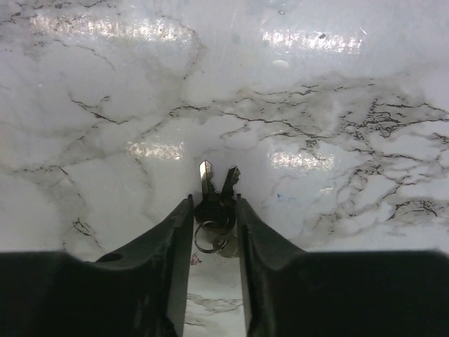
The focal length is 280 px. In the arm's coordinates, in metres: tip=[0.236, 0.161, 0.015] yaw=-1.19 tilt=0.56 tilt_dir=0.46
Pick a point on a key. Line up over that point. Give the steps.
Key: pixel (211, 213)
Where the gripper would land: (215, 204)
Offset right in the picture ≈ -0.003 m
Offset up in the picture ≈ -0.006 m
Picture right, in the arm's axes = (cos(yaw), sin(yaw)) = (cos(-1.19), sin(-1.19)) = (0.372, -0.928)
Picture up, in the arm's axes = (-sin(yaw), cos(yaw)) = (0.928, 0.372)
Move = offset right × picture right + offset up × picture up = -0.003 × (0.372, -0.928) + (-0.006) × (0.928, 0.372) = (-0.007, 0.001) m
New position = tip + move = (0.236, 0.161) + (-0.007, 0.001) = (0.229, 0.162) m
Distance to move = √((-0.007)² + 0.001²) = 0.007 m
Lined up to begin with (within 0.02 m)? 0.007 < 0.02, so yes
